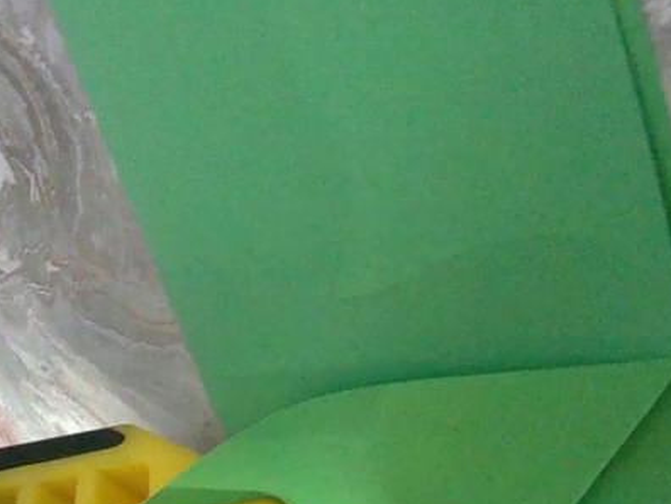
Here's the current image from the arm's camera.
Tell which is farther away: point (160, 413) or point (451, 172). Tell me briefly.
Probably point (160, 413).
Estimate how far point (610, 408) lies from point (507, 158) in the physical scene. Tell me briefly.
~1.1 inches
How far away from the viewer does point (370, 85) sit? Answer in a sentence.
Point (370, 85) sits about 3.2 inches away.
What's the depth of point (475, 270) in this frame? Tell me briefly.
3.0 inches from the camera.
